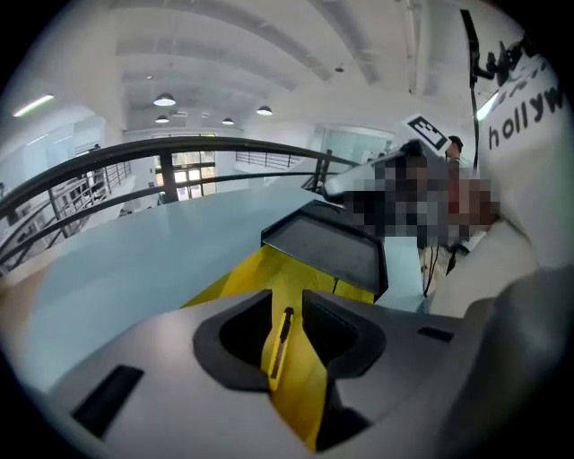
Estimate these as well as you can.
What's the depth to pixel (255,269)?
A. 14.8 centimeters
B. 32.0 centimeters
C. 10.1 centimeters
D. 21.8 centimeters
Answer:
D.
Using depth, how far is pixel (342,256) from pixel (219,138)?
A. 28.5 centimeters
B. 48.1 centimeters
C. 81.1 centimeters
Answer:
C.
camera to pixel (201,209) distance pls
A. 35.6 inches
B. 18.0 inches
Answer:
B.
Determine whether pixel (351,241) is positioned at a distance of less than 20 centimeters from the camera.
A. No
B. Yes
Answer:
A.
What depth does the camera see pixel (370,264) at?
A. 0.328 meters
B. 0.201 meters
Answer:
B.
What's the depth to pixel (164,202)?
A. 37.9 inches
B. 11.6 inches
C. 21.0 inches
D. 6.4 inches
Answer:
C.
